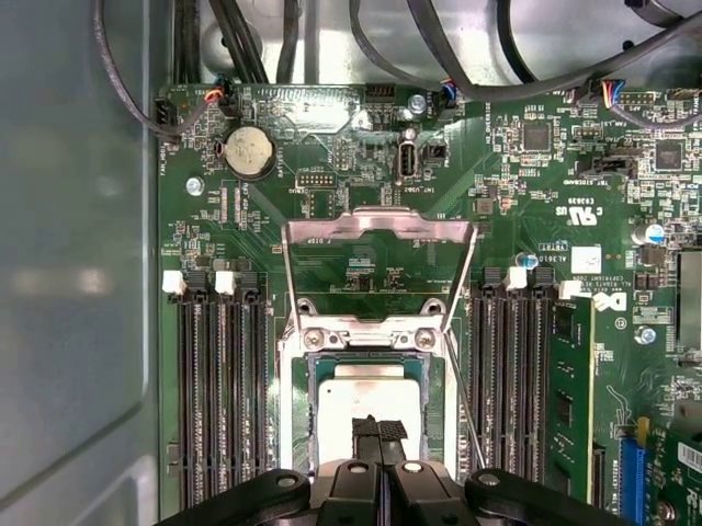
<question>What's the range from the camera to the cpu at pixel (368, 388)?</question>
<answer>~7.1 inches</answer>
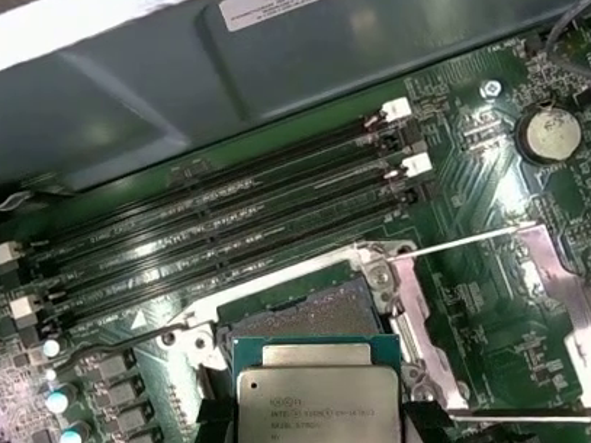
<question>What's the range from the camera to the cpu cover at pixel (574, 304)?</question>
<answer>~6.5 inches</answer>
